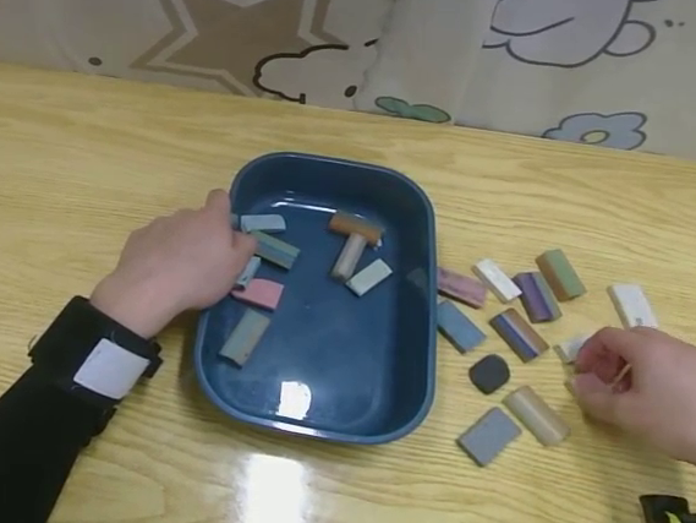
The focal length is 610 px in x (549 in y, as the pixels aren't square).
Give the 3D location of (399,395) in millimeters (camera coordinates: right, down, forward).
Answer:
(34, 106, 474)

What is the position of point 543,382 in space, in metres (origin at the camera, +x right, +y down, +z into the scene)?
(0.149, 0.103, 0.540)

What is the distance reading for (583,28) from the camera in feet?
1.76

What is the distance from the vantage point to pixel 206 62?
56.1cm

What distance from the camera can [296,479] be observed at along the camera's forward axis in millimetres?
457

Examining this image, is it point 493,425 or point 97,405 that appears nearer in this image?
point 97,405

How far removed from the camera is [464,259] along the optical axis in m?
0.58

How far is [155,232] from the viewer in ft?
1.39

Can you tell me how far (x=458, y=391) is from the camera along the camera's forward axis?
0.52 meters

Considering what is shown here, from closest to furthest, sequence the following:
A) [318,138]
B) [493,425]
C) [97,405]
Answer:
[97,405] → [493,425] → [318,138]

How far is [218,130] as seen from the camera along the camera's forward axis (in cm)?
58.7

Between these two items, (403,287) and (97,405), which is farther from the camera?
(403,287)

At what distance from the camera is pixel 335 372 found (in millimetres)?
491

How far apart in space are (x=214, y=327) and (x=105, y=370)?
0.13 meters

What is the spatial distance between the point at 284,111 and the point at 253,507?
0.40 meters

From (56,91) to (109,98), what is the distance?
58 mm

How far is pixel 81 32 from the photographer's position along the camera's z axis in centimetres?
52.9

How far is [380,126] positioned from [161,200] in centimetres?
24.7

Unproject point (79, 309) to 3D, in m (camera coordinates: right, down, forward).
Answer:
(-0.166, 0.035, 0.360)

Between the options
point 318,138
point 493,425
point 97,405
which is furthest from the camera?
point 318,138

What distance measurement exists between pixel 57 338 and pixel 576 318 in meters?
0.42

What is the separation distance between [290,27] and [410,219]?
212 mm
